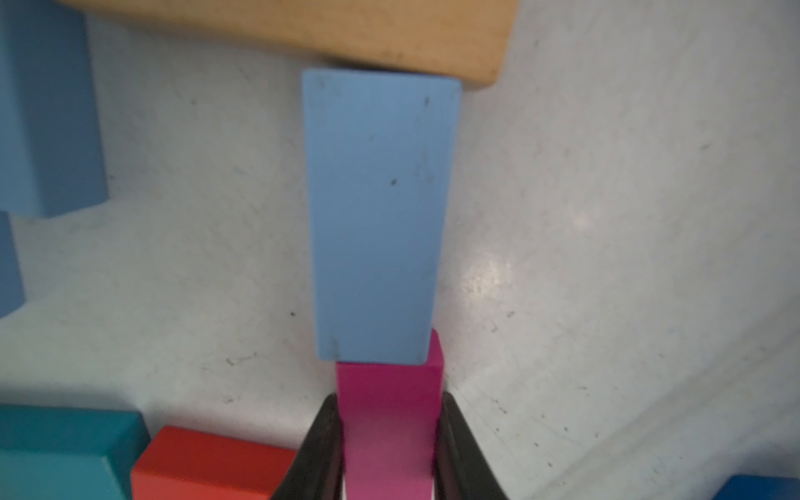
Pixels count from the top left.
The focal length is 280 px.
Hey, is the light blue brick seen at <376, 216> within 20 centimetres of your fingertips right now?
yes

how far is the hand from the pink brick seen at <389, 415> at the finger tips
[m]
0.02 metres

